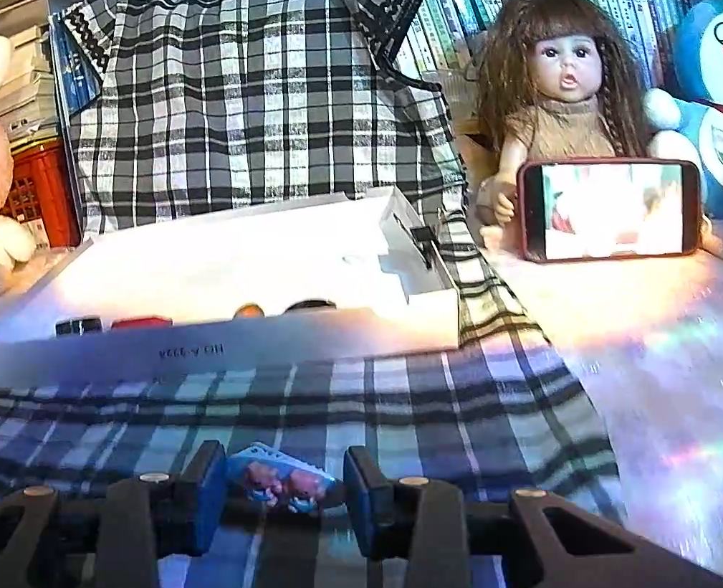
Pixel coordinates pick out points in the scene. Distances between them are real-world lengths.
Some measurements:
Going straight from the spot at 602,297 to the spot at 526,209 covers 9.4 centimetres.
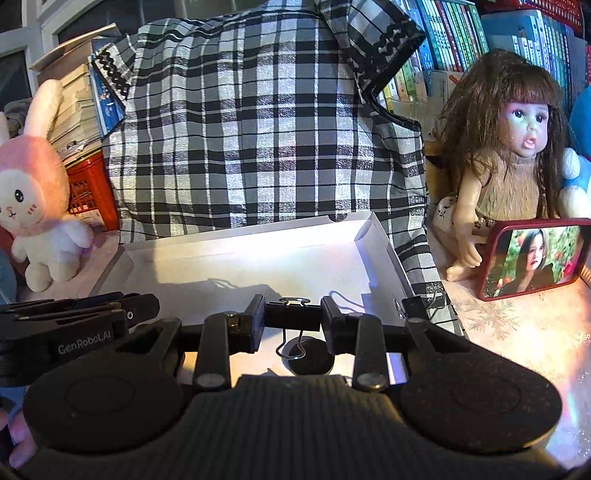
Going straight from the spot at 291,8 to the spot at 106,109 covers 28.5 centimetres.
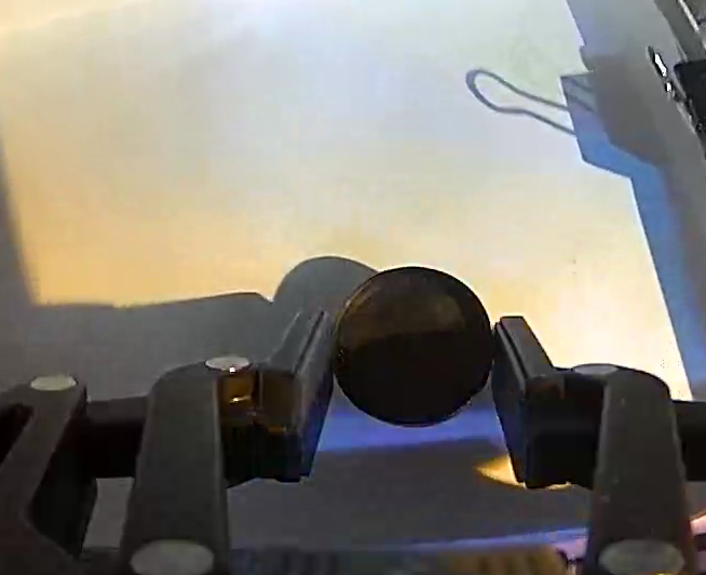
Going straight from the spot at 377,28 to the spot at 358,526 covers 17.0 centimetres.
